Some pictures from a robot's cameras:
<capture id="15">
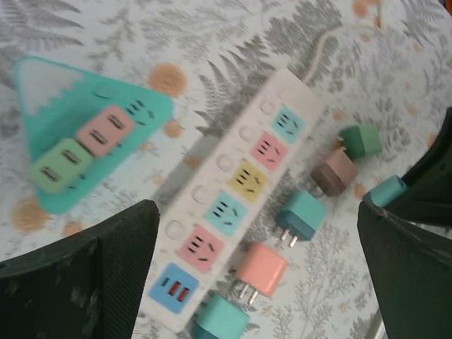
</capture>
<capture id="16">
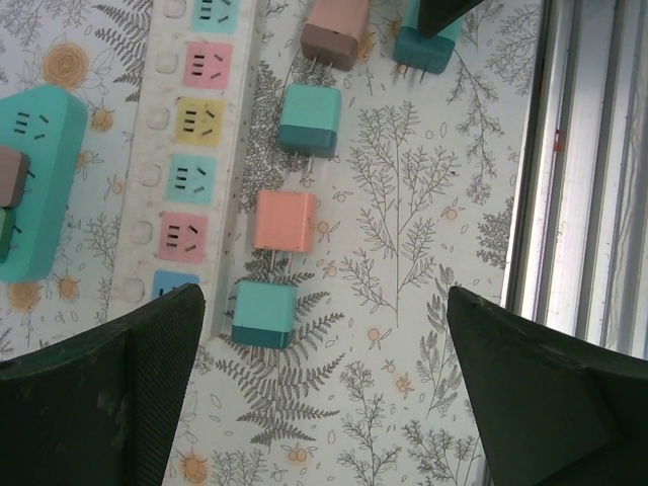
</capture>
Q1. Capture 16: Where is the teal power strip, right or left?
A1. Left.

